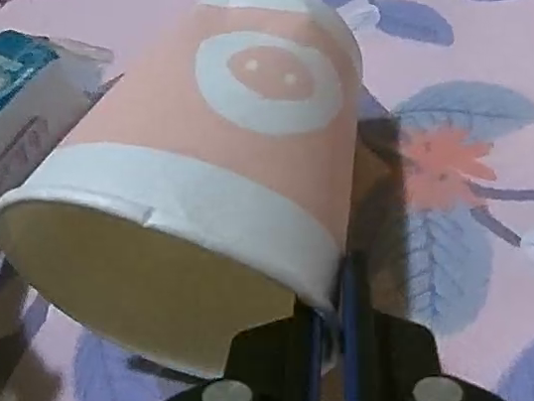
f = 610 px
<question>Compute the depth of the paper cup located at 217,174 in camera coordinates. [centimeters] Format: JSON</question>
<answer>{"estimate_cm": 10.8}</answer>
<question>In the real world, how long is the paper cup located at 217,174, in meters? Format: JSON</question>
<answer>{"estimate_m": 0.100}</answer>
